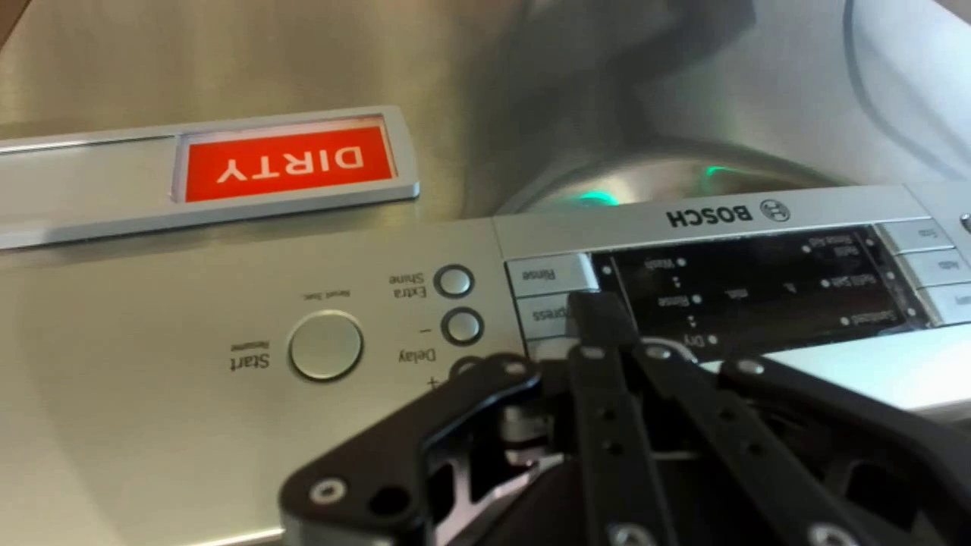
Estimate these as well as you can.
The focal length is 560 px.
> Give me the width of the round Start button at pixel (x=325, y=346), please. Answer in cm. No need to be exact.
2 centimetres
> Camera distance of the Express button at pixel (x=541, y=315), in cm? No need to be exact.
18 centimetres
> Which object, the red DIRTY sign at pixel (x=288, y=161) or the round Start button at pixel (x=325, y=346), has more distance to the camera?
The red DIRTY sign
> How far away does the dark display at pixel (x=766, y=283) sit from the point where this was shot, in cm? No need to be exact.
20 centimetres
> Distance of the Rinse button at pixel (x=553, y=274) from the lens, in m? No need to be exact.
0.18 metres
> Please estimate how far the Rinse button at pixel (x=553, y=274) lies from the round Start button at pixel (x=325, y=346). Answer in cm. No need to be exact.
8 centimetres
